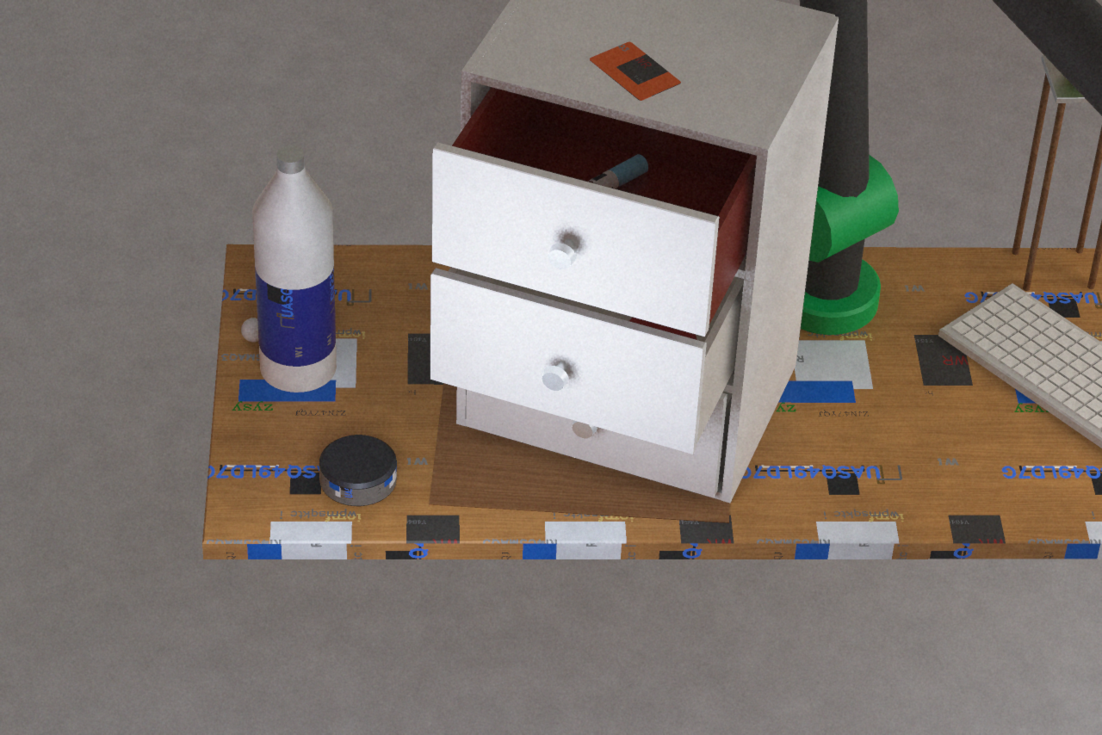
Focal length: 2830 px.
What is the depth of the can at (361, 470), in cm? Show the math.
Physical size ≈ 8.4 cm
Edge pixels: (319, 470), (396, 470)
Apparent size = 396 - 319 = 77 px
Distance = focal length * physical size / apparent size = 2830 * 8.4 / 77 = 308.7 cm
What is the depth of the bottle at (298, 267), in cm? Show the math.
Physical size ≈ 8.7 cm
Edge pixels: (254, 269), (333, 267)
Apparent size = sqrt((333 - 254)^2 + (269 - 267)^2) = 79 px
Distance = focal length * physical size / apparent size = 2830 * 8.7 / 79 = 311.7 cm
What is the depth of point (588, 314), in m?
2.864
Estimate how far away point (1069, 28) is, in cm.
279.1
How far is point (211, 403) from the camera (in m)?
4.301
